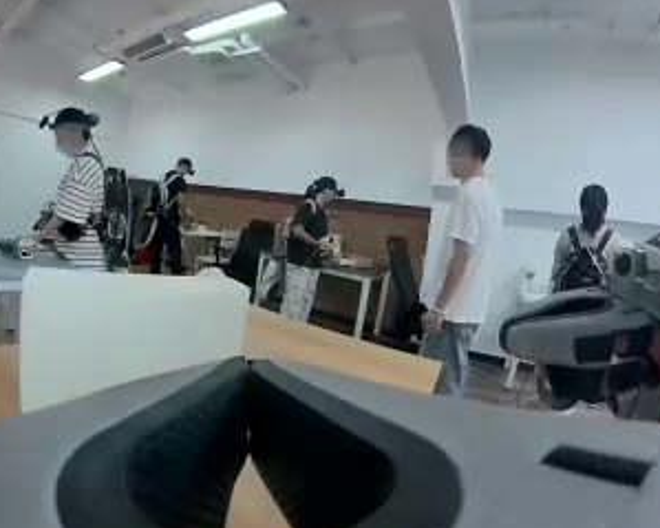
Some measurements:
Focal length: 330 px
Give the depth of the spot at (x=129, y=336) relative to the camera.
0.31 m
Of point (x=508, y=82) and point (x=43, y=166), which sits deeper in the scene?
Point (x=43, y=166)
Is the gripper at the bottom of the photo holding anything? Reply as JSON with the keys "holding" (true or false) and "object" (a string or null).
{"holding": false, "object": null}
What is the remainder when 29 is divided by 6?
The remainder is 5.
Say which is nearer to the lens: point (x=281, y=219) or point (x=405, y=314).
Point (x=405, y=314)
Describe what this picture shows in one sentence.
Seen from behind a gripper, several people, some wearing caps and backpacks, stand in a white-walled room with work tables.
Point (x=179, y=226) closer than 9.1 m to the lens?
Yes
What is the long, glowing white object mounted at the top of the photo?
It is a ceiling light.
